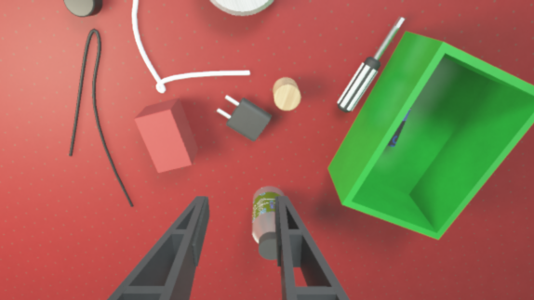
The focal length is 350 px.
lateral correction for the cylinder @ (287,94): Right
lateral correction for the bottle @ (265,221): Right
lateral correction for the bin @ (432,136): Right
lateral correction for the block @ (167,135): Left
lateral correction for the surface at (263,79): Right
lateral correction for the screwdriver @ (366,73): Right
